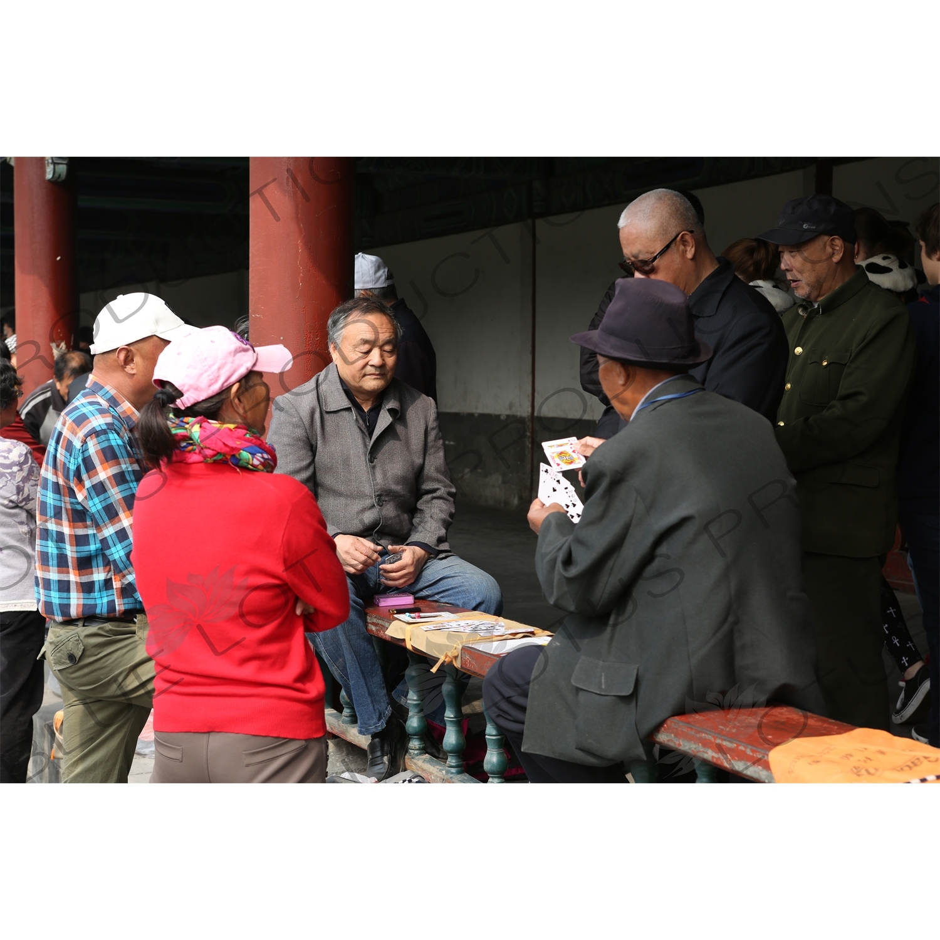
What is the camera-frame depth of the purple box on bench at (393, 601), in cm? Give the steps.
Opposite edges: (373, 602), (414, 598)
Actual span across the view ≈ 13.6 cm
Span in pixels = √((414 - 373)² + (602 - 598)²) = 41 px
Focal length ≈ 1050 px
Distance = focal length × actual span / span in pixels = 1050 × 13.6 / 41 = 348.3 cm
